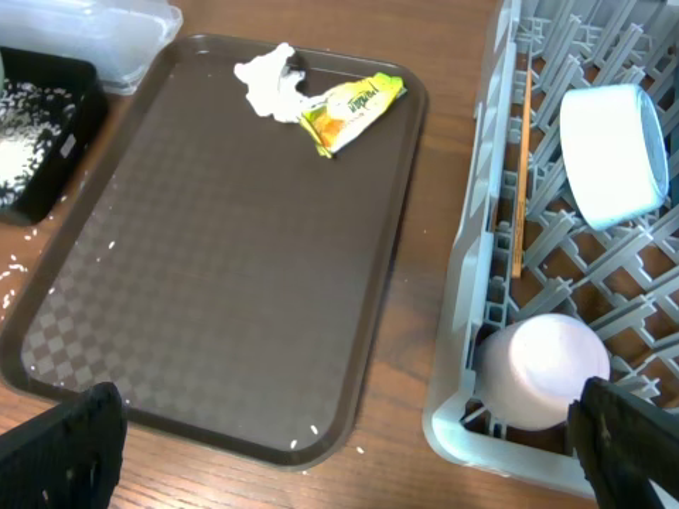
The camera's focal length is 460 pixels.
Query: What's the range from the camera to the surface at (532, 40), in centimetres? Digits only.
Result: 50.2
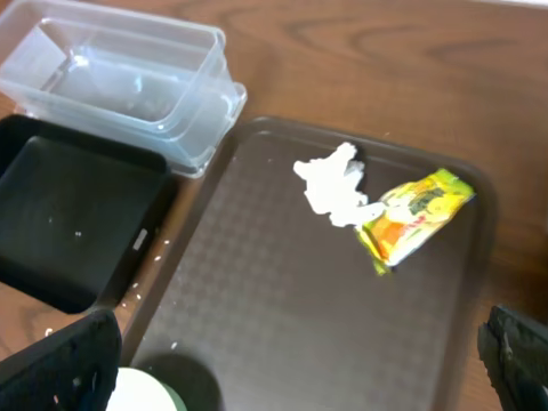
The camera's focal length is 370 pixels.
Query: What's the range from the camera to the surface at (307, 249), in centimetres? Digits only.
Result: 37.4
